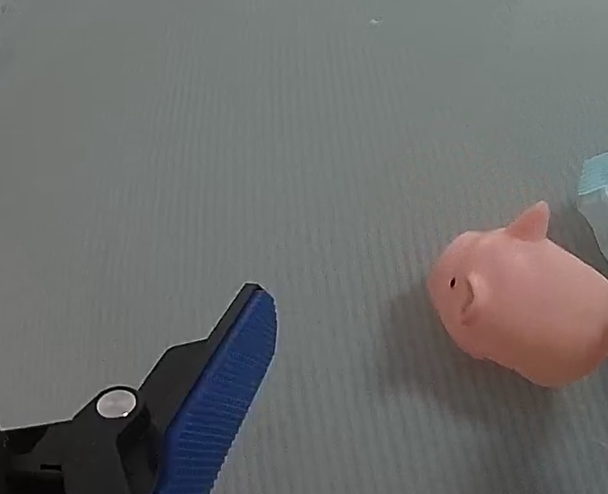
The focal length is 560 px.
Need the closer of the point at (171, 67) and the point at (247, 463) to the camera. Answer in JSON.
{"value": "point at (247, 463)"}
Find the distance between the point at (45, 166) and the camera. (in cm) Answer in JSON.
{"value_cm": 19.4}
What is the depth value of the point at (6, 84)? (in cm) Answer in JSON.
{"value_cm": 22.4}
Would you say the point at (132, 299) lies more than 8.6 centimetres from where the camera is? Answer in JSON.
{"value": true}
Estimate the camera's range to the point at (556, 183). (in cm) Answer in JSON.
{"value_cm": 16.1}
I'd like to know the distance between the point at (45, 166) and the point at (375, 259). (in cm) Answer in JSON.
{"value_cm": 12.8}
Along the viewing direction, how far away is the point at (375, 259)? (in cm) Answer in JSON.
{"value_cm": 15.8}
